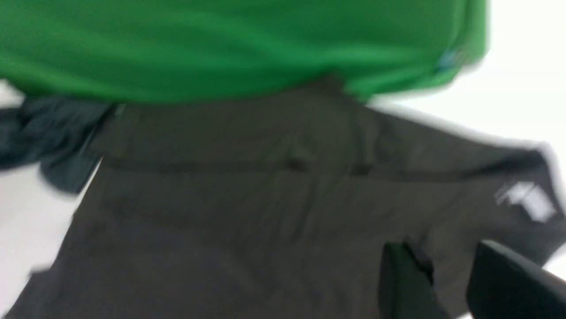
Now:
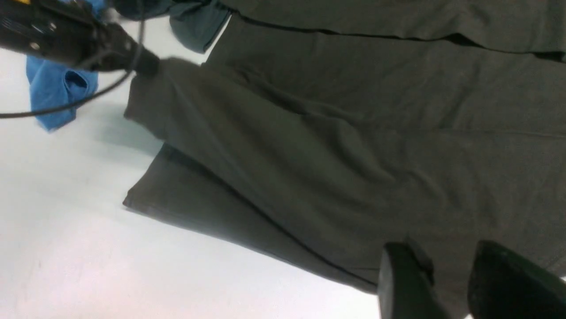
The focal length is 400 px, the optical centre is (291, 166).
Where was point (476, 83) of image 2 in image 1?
[315, 197]
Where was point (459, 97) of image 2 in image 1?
[304, 210]
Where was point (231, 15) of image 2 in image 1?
[102, 157]
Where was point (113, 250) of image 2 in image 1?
out of view
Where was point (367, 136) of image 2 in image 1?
[236, 256]
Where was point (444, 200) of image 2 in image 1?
[305, 302]
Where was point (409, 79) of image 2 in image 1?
[265, 201]
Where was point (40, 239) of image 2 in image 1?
out of view
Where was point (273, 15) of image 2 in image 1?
[141, 157]
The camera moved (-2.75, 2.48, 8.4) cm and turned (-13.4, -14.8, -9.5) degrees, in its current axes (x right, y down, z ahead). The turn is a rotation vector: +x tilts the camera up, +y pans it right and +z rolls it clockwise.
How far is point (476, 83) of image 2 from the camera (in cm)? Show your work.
Same point in image 1: (315, 197)
Lens distortion: small
Corrected for the turn = (315, 197) rotated by (13.4, 14.8, 9.5) degrees = (426, 115)
Disparity in x = 426 - 476 = -50 px
Pixels from centre = 426 - 291 = 135 px
Depth = (focal length * move right - pixels from centre * move ahead) / disparity = (400 * (-2.75) - 135 * 8.4) / (-50) = (-1100 - 1134) / (-50) = -2234 / (-50) = 44.7 cm
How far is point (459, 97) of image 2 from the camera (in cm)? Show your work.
Same point in image 1: (304, 210)
Lens distortion: small
Corrected for the turn = (304, 210) rotated by (13.4, 14.8, 9.5) degrees = (411, 126)
Disparity in x = 411 - 459 = -48 px
Pixels from centre = 411 - 291 = 120 px
Depth = (focal length * move right - pixels from centre * move ahead) / disparity = (400 * (-2.75) - 120 * 8.4) / (-48) = (-1100 - 1008) / (-48) = -2108 / (-48) = 43.9 cm
